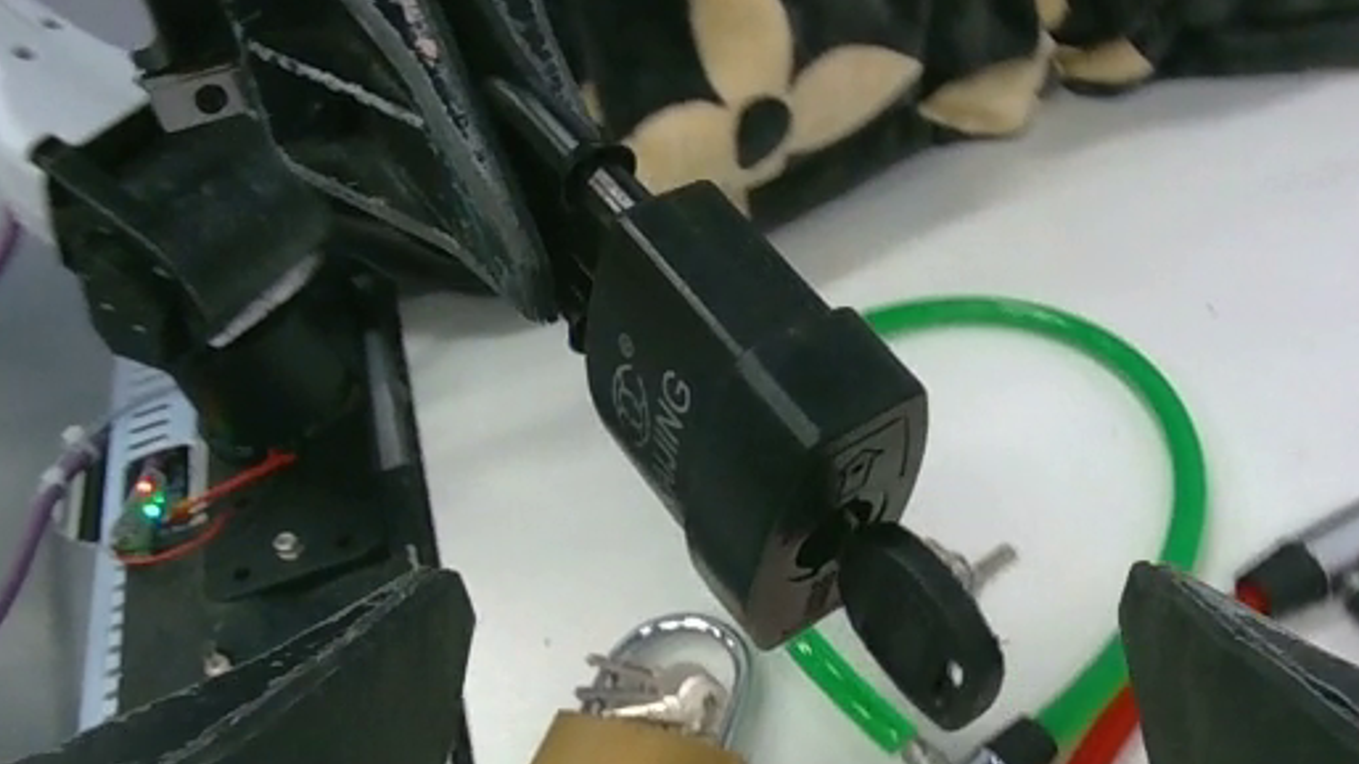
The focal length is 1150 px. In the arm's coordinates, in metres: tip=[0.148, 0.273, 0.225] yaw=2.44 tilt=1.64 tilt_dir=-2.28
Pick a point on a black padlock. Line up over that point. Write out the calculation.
Black padlock: pixel (760, 403)
Going straight down, the gripper lands at: (793, 587)
Offset right in the picture: about -0.002 m
Offset up in the picture: about 0.012 m
Picture right, in the arm's axes = (cos(yaw), sin(yaw)) = (cos(2.44), sin(2.44)) = (-0.764, 0.645)
Picture up, in the arm's axes = (-sin(yaw), cos(yaw)) = (-0.645, -0.764)
Move = offset right * picture right + offset up * picture up = -0.002 * (-0.764, 0.645) + 0.012 * (-0.645, -0.764) = (-0.006, -0.010) m
Goal = tip + move = (0.148, 0.273) + (-0.006, -0.010) = (0.142, 0.263) m
Length of the move = sqrt((-0.006)^2 + (-0.010)^2) = 0.012 m
Already lined up (within 0.02 m)? 0.012 < 0.02, so yes
